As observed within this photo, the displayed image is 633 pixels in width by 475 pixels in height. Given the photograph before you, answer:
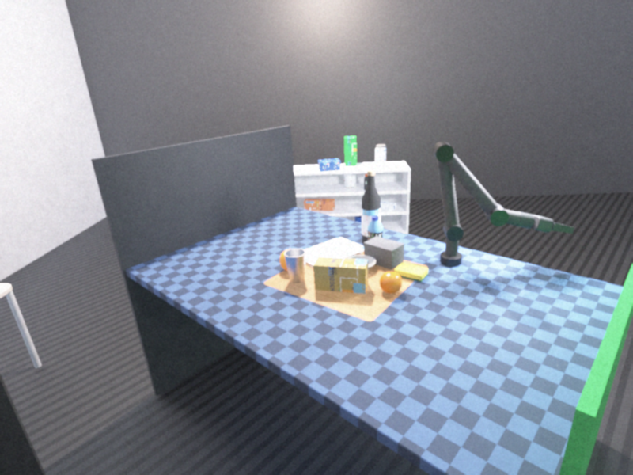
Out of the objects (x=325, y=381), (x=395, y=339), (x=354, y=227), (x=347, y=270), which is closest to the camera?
(x=325, y=381)

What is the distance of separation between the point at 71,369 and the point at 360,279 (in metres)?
1.611

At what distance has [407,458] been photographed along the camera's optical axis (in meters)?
0.743

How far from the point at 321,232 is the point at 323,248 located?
0.203m

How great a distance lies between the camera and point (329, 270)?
4.125 feet

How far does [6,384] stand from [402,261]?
6.351ft

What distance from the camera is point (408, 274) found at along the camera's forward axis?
1.323m

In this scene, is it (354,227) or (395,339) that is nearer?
(395,339)

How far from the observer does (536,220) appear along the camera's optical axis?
1.276 meters

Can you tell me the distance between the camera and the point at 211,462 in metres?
1.432

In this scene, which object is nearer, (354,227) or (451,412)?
(451,412)

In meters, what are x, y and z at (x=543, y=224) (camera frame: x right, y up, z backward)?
(0.731, 0.042, -1.269)

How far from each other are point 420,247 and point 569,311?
56.9 centimetres

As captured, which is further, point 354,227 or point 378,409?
point 354,227

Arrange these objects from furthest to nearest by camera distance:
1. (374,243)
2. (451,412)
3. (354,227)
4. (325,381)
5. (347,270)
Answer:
(354,227)
(374,243)
(347,270)
(325,381)
(451,412)

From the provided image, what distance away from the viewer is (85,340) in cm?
217.4

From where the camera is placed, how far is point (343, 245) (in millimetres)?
1590

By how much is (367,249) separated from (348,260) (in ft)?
0.603

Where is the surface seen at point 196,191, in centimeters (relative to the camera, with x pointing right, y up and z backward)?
(-50.9, 19.6, -167.6)

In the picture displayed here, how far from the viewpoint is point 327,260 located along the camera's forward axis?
50.97 inches

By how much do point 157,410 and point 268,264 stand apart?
0.822m

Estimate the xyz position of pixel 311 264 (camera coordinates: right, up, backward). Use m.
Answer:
(-0.019, -0.097, -1.453)

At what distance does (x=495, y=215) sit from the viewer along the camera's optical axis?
1253mm
